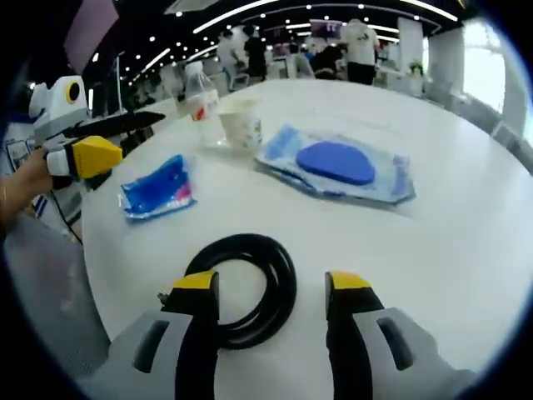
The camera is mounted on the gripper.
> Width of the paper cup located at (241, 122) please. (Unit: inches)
2.3 in, roughly.
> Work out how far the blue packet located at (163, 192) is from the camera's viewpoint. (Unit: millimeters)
The blue packet located at (163, 192) sits about 229 mm away.
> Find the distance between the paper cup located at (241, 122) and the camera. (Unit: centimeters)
Approximately 24.1 cm.
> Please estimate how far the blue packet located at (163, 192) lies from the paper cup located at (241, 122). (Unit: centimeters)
Roughly 15.5 cm.
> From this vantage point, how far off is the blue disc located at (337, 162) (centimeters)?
The camera is 22.0 cm from the blue disc located at (337, 162).
